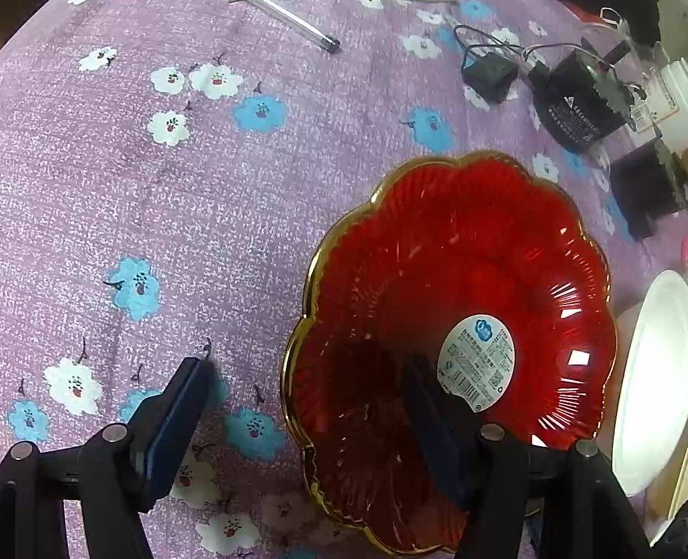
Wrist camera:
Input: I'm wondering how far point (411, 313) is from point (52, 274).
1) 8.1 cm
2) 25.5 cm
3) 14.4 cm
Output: 3) 14.4 cm
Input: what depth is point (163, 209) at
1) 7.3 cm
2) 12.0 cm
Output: 2) 12.0 cm
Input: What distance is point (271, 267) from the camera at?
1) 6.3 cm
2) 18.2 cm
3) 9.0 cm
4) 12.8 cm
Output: 4) 12.8 cm
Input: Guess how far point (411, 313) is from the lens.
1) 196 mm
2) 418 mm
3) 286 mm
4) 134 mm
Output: 4) 134 mm
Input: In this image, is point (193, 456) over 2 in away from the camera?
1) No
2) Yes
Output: 2) Yes
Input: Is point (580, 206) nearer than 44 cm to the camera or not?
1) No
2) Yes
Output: 2) Yes
